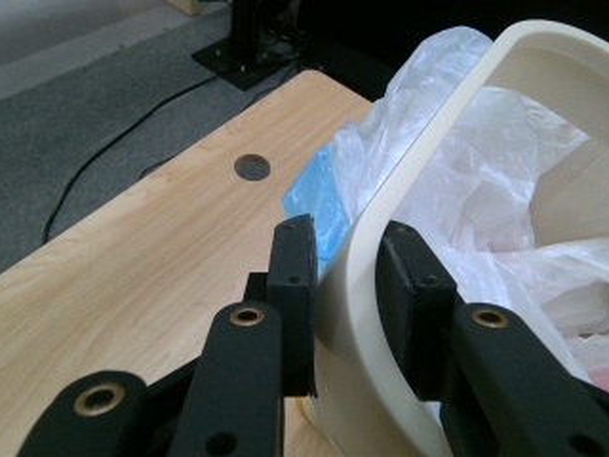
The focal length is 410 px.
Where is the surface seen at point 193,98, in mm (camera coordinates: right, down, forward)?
(-424, -498, 1569)

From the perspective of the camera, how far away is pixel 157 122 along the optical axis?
4.812 feet

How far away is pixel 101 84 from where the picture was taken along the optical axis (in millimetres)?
1528

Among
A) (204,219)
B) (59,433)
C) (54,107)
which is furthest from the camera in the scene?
(54,107)

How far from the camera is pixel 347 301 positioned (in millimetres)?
83

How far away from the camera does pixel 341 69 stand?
1.579 metres

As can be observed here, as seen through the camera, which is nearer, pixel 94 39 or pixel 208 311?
pixel 208 311

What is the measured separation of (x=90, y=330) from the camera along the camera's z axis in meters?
0.404

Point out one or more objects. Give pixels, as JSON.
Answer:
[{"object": "ring", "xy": [360, 286]}]

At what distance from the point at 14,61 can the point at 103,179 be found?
2.263 feet

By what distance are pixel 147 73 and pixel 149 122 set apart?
0.280 m

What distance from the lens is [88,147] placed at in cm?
135.4

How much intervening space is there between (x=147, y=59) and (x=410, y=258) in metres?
1.829

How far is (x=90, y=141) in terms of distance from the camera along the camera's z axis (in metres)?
1.369

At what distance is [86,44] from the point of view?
1.644m

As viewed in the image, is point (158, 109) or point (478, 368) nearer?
point (478, 368)

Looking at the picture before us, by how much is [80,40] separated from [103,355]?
1693mm

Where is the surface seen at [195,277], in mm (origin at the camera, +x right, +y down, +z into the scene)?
(-121, 54, 456)
